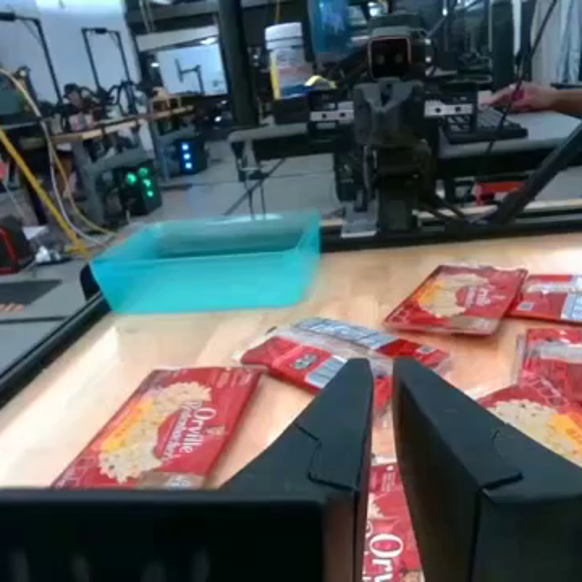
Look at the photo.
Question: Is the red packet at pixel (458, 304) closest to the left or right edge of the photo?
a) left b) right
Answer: b

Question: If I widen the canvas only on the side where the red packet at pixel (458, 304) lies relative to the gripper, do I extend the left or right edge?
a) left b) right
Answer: b

